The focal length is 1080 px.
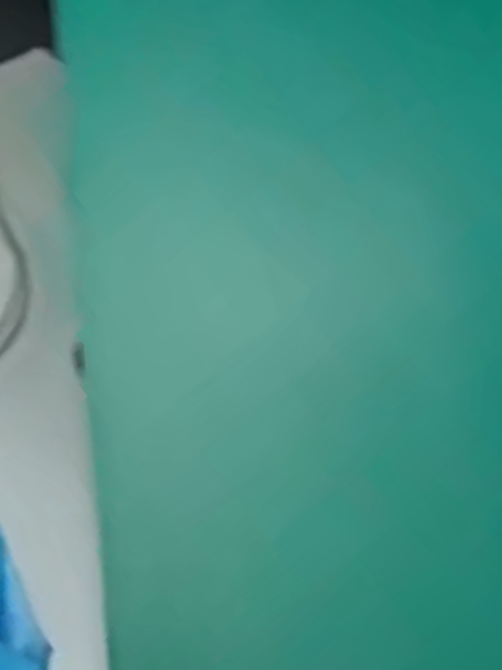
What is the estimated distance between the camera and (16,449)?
4.393 feet

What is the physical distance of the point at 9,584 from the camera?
0.392 m

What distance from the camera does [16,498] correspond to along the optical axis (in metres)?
1.354

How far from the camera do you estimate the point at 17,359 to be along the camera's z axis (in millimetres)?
1307
